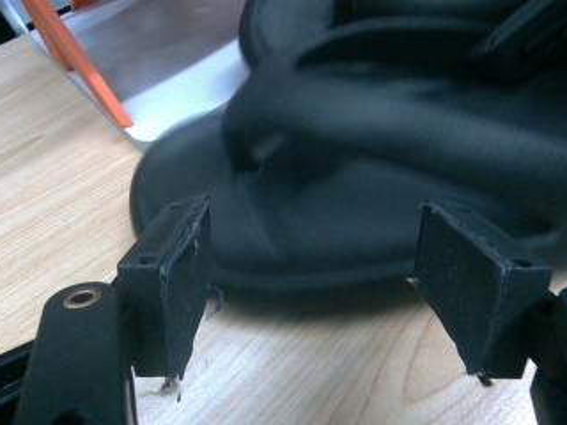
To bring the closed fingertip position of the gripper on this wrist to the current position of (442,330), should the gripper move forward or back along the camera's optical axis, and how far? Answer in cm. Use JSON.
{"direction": "forward", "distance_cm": 3.1}

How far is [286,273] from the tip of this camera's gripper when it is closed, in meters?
0.030

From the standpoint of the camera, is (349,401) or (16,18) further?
(16,18)

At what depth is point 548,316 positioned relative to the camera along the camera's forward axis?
0.224ft

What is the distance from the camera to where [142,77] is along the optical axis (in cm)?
27.8

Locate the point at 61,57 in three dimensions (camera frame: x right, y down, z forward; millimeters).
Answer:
(-164, -114, 277)

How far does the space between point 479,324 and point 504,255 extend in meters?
0.015

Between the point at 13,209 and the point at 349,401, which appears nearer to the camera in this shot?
the point at 349,401

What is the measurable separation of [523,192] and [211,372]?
13.3cm

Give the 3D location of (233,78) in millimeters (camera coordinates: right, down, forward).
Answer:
(-34, -91, 260)

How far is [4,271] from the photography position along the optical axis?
0.195 metres

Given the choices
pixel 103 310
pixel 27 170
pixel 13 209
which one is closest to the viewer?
pixel 103 310

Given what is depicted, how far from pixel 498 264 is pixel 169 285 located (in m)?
0.060

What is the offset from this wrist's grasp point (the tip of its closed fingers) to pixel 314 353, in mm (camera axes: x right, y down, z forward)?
(3, 47, 33)

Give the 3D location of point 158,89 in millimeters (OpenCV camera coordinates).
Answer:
(-87, -85, 264)

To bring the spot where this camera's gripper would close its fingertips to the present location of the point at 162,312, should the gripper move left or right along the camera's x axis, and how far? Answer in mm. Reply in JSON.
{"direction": "left", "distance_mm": 31}

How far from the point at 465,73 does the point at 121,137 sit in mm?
206

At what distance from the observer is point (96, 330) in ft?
0.197

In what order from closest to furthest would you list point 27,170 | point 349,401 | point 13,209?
point 349,401
point 13,209
point 27,170

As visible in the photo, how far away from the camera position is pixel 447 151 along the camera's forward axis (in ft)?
0.475

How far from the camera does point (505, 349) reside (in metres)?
0.072

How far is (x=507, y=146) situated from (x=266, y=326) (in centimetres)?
11.6

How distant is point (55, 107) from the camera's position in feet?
0.952

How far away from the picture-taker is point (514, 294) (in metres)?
0.069

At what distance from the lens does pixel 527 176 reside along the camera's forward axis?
0.466 feet

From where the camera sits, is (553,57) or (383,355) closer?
(383,355)

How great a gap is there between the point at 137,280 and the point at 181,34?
0.293 metres
